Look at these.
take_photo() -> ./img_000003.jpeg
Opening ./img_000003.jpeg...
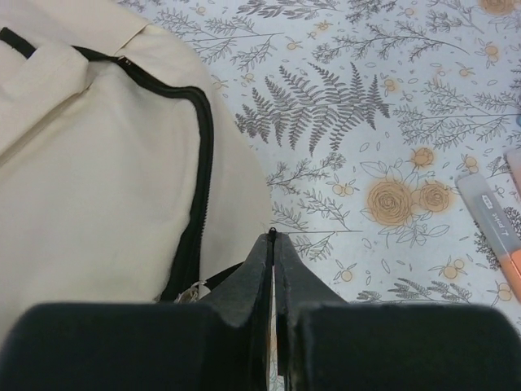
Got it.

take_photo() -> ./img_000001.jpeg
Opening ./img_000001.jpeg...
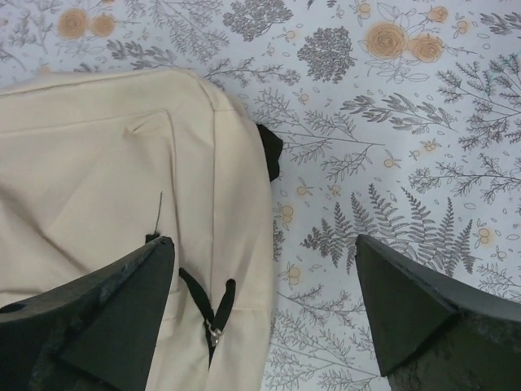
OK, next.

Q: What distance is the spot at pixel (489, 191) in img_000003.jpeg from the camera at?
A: 11.7 inches
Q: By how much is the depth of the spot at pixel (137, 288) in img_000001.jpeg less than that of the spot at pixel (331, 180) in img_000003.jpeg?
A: 8.3 inches
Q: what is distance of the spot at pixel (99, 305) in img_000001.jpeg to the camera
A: 3.3 inches
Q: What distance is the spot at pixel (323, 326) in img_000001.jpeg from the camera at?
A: 12.9 inches
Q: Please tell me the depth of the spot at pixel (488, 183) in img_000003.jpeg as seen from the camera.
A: 12.3 inches
